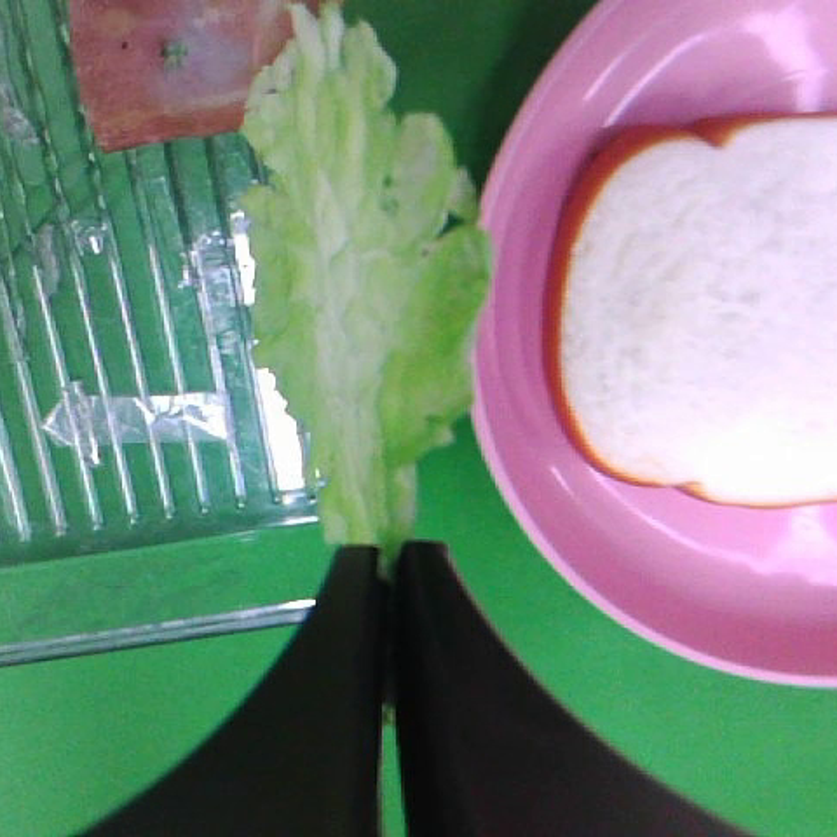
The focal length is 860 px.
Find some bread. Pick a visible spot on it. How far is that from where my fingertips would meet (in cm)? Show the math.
Where the fingertips would meet: pixel (383, 606), depth ≈ 12.1 cm
Bread: pixel (745, 330), depth ≈ 21.8 cm
Ahead = object depth - fingertip depth = 21.8 - 12.1 = 9.7 cm
Right of the fingertips ≈ 9.1 cm
Down from the fingertips ≈ -4.4 cm
Distance = sqrt(ahead^2 + right^2 + down^2) = sqrt(9.7^2 + 9.1^2 + (-4.4)^2) = 14.0 cm
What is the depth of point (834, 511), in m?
0.25
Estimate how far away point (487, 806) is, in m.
0.06
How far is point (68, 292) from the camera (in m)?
0.24
